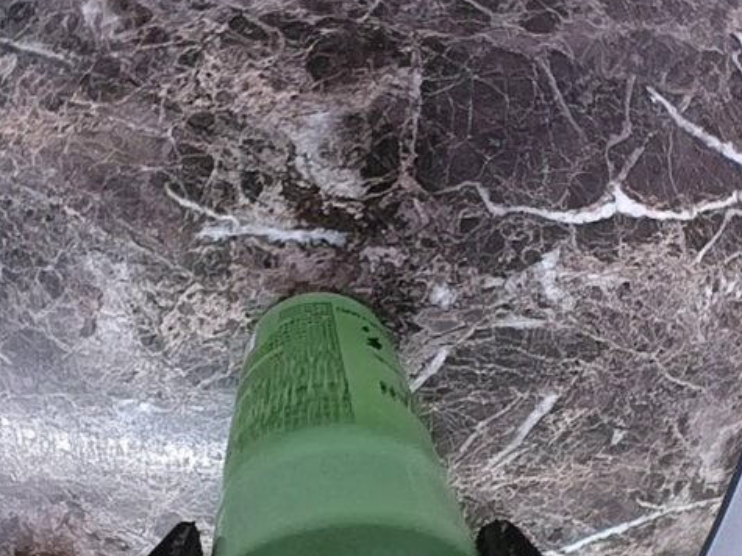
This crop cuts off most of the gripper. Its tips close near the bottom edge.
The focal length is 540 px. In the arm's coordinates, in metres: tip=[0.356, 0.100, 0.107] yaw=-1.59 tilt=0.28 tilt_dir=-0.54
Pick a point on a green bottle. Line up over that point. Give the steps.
Green bottle: pixel (325, 419)
Going straight down, the gripper lands at: (343, 550)
Offset right in the picture ≈ -0.001 m
Offset up in the picture ≈ 0.022 m
Picture right, in the arm's axes = (cos(yaw), sin(yaw)) = (cos(-1.59), sin(-1.59)) = (-0.019, -1.000)
Picture up, in the arm's axes = (-sin(yaw), cos(yaw)) = (1.000, -0.019)
Move = offset right · picture right + offset up · picture up = -0.001 · (-0.019, -1.000) + 0.022 · (1.000, -0.019) = (0.022, 0.001) m
New position = tip + move = (0.356, 0.100) + (0.022, 0.001) = (0.378, 0.101) m
Distance to move = √(0.022² + 0.001²) = 0.022 m
Lined up to begin with (within 0.02 m)? 0.022 ≥ 0.02, so no
